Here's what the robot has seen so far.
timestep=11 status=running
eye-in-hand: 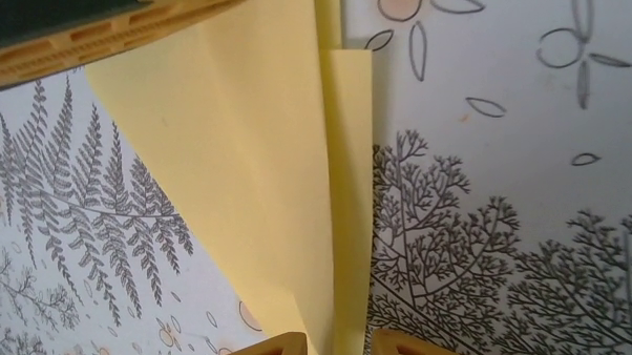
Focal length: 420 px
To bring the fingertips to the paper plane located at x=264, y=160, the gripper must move 19 millimetres left, 34 millimetres up and 31 millimetres forward.
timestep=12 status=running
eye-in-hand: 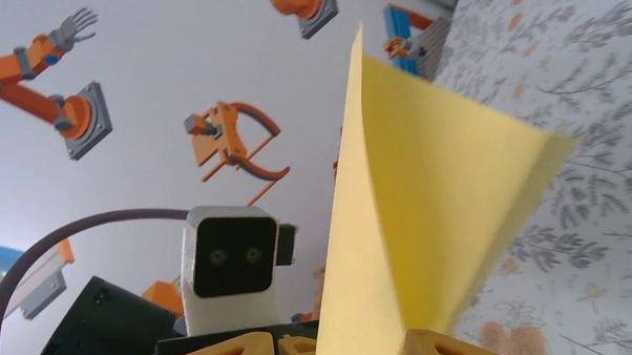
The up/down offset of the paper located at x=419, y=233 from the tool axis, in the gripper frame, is 12 millimetres up.
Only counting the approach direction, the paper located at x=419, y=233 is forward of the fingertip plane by 31 millimetres.
